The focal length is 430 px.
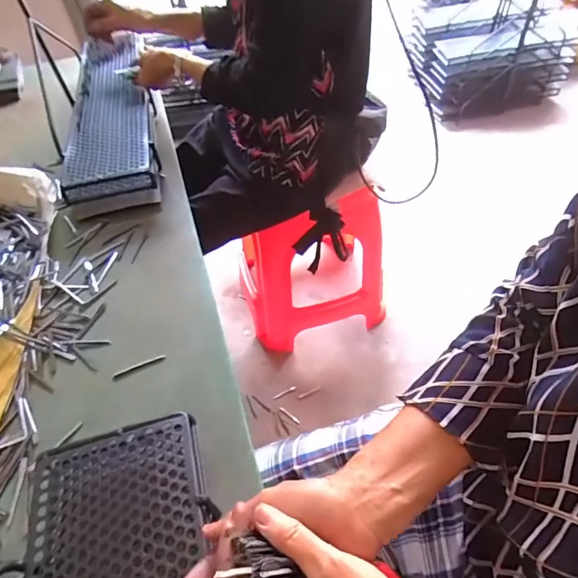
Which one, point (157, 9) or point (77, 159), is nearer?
point (77, 159)

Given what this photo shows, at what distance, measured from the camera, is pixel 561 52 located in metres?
2.041

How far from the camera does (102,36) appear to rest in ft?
3.065

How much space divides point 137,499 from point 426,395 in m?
0.261

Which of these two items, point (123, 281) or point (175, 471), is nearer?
point (175, 471)

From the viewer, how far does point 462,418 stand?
0.322 m

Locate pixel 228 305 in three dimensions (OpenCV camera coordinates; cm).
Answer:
(-19.7, 5.5, 139.6)

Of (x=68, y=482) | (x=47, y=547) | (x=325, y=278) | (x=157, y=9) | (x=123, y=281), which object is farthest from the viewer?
(x=157, y=9)

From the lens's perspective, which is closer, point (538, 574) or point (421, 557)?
point (538, 574)

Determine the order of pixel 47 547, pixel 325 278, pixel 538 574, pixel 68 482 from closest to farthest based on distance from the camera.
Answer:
pixel 538 574, pixel 47 547, pixel 68 482, pixel 325 278

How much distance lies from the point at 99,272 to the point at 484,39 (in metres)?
2.128

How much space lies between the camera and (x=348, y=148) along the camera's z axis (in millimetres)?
938

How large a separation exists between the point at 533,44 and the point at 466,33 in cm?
31.4

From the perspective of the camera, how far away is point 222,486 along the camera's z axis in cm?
44.1

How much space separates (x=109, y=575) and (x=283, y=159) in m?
0.683

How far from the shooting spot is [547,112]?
205.1 cm

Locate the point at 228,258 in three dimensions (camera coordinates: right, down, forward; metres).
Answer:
(-0.189, -0.096, 1.338)

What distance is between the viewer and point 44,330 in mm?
595

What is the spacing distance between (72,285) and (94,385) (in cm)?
18.2

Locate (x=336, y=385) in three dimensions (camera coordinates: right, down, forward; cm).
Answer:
(12.8, 26.0, 115.6)

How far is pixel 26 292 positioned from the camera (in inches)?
23.44

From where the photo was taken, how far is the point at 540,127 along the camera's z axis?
2007mm

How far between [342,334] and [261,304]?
280 millimetres
